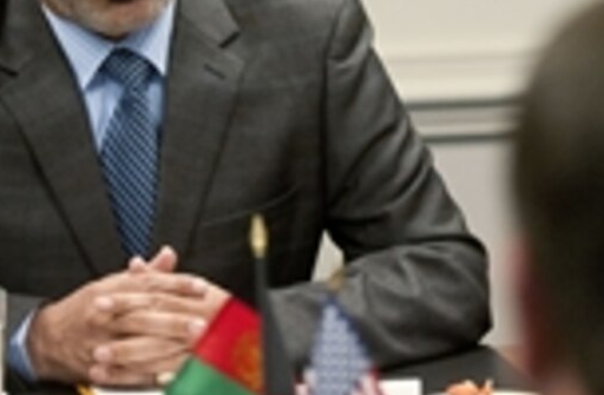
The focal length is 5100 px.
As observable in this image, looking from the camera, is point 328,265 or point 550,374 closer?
point 550,374

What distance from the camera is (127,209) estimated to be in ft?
18.5

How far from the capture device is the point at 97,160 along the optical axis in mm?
5617

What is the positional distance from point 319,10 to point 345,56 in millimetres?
81

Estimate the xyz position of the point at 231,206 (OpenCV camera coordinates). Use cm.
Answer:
(-8, 1, 568)

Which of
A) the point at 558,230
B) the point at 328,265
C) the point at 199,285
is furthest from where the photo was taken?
the point at 328,265

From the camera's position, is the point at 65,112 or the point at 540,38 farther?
the point at 65,112

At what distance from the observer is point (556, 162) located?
81.7 inches

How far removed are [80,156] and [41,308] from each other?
1.54ft

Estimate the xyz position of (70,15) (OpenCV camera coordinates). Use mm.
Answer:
(-259, -203, 5689)

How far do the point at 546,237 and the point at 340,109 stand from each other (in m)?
3.70

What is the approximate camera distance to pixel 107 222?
560 centimetres

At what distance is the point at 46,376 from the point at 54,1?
2.64 feet

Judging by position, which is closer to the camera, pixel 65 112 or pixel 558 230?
pixel 558 230

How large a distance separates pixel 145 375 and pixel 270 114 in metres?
0.88

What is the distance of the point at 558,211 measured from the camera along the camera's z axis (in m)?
2.08

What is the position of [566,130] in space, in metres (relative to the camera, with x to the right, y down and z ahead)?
(0.11, -0.03, 2.07)

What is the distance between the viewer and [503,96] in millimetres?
8203

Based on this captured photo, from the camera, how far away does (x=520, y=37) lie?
822 centimetres

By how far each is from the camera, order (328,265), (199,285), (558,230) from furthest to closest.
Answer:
(328,265) > (199,285) > (558,230)

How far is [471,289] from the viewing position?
17.7 ft

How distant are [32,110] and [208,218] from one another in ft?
0.75

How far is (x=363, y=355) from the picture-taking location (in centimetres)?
333
